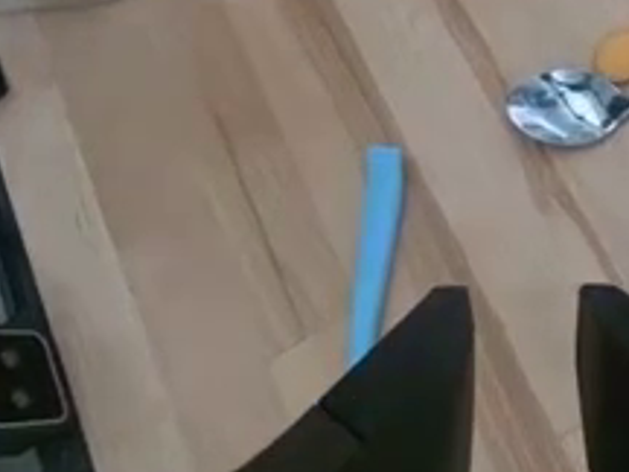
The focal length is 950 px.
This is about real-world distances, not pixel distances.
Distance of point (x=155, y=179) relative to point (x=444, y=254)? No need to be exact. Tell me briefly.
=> The 3D distance between point (x=444, y=254) and point (x=155, y=179) comes to 6in.
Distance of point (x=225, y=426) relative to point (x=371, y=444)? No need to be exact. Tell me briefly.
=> The 3D distance between point (x=371, y=444) and point (x=225, y=426) comes to 13in.
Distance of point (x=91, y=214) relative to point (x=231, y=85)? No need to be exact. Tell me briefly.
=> The 3D distance between point (x=231, y=85) and point (x=91, y=214) comes to 3in.
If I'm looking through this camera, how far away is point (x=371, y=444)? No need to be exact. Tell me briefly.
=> The estimated depth of point (x=371, y=444) from the camera is 3in.
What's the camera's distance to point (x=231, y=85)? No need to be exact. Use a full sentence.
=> From where the picture was taken, point (x=231, y=85) is about 17in away.
